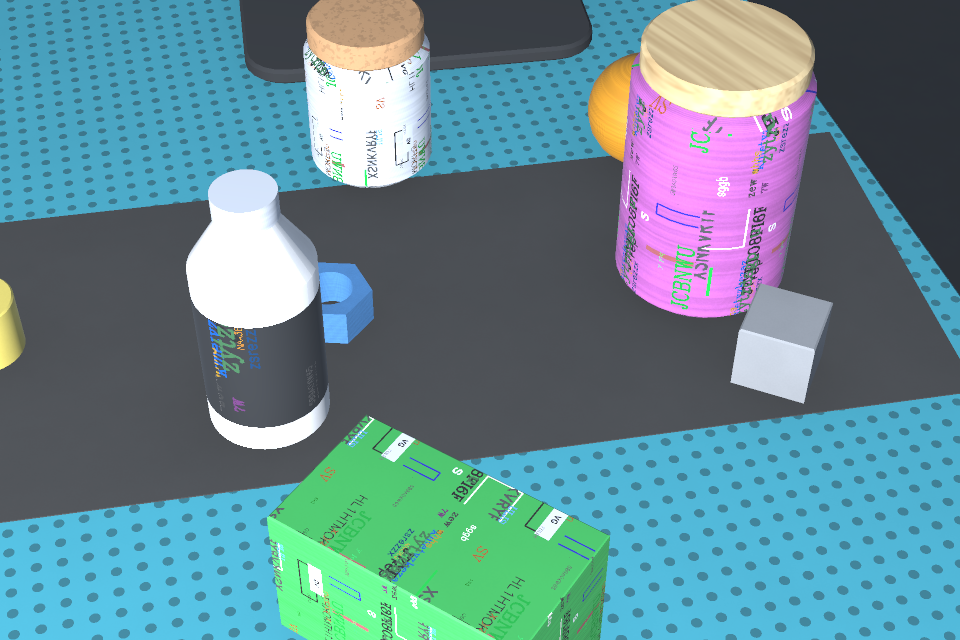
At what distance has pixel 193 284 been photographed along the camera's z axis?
69.4 cm

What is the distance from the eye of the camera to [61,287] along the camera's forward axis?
0.831 meters

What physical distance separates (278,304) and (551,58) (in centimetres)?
36.0

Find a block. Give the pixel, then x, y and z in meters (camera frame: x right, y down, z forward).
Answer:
[781, 342], at (0.144, 0.011, 0.751)

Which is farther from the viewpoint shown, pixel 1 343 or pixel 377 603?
pixel 1 343

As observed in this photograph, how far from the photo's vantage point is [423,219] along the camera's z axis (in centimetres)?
87.3

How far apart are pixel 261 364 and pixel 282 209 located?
0.188 metres

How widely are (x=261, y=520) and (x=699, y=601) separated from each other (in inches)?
7.88

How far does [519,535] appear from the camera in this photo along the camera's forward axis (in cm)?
62.0

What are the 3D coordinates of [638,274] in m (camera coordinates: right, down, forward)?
(0.082, -0.023, 0.811)

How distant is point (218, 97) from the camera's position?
0.957 meters

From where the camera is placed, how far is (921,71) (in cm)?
255.4

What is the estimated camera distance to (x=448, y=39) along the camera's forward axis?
98.6 cm

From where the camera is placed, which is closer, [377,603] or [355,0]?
[377,603]

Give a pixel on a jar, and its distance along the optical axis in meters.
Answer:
[713,155], 0.737 meters

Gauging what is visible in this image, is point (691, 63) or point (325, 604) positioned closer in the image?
point (325, 604)

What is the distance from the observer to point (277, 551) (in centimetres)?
63.8

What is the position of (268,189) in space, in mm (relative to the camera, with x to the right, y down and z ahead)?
(-91, -56, 679)

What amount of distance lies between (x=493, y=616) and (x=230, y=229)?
205 millimetres
